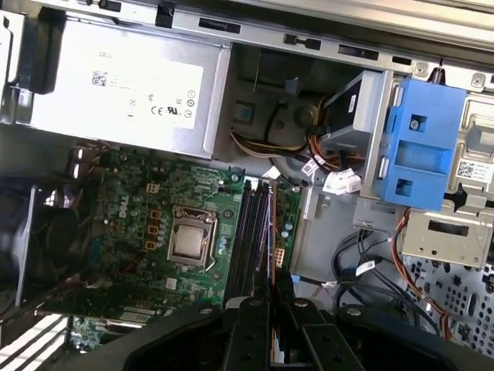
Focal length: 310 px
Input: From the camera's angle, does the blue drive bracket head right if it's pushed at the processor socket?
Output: no
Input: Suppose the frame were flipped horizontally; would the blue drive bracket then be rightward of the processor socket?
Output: no
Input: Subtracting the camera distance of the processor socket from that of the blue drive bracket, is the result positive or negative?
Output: negative
